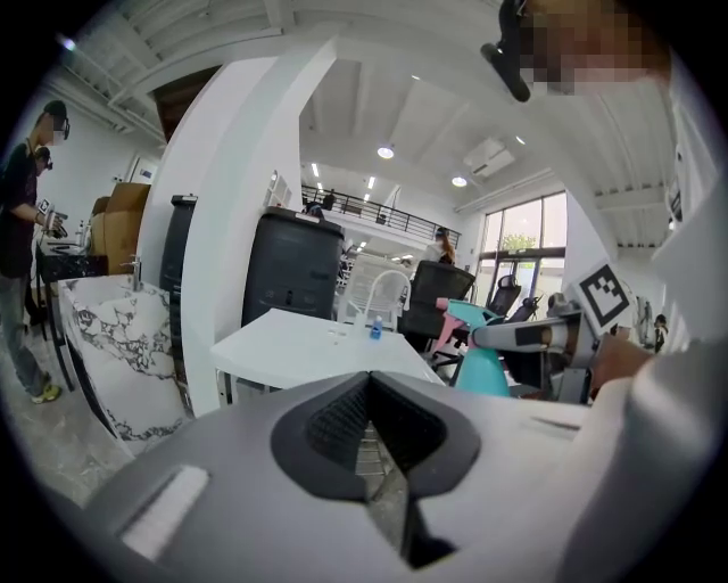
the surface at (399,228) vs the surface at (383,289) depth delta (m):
4.94
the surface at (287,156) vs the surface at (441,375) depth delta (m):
0.66
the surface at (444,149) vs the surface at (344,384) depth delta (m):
4.01
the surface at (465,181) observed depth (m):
4.79
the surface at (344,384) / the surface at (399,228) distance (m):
6.68
